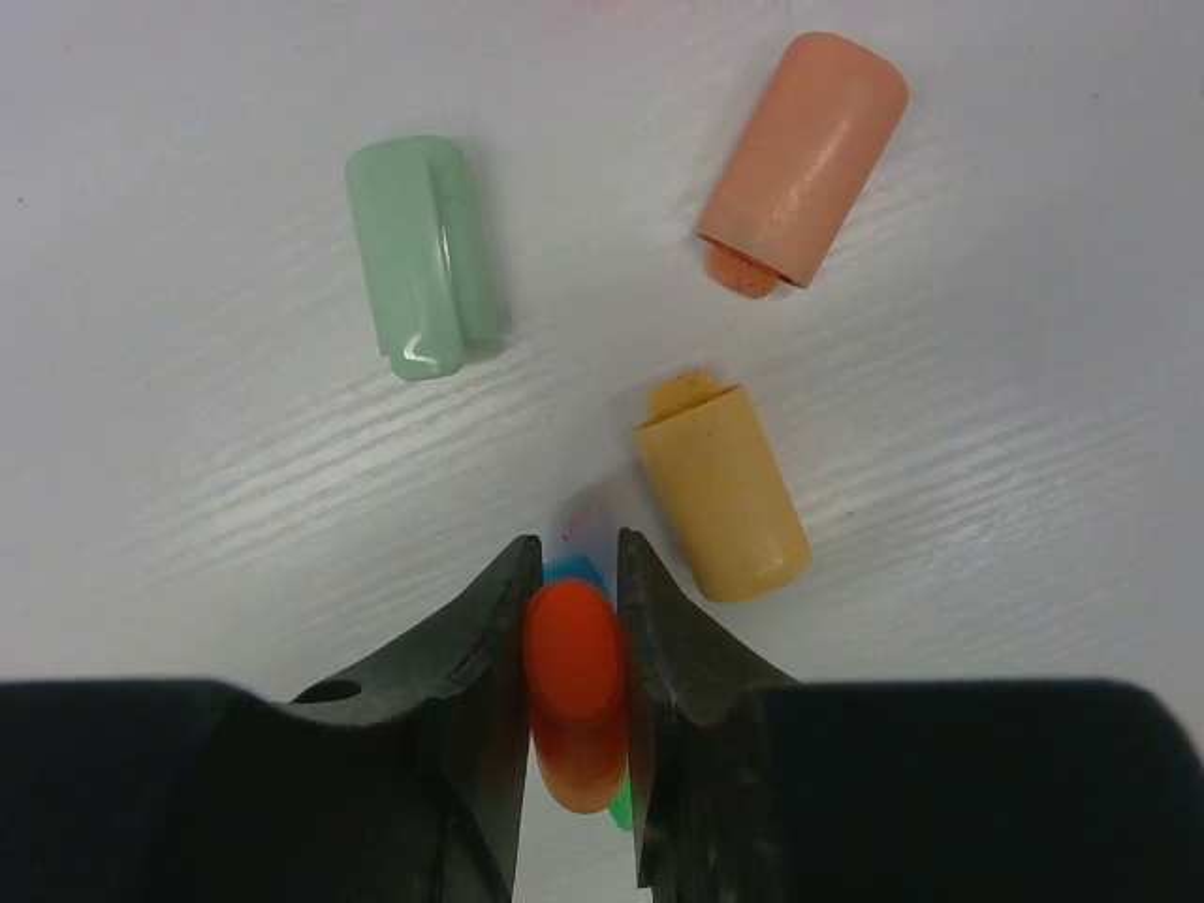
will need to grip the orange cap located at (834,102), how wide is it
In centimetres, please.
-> 2.3 centimetres
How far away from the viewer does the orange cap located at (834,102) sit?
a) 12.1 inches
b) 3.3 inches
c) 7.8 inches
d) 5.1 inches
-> d
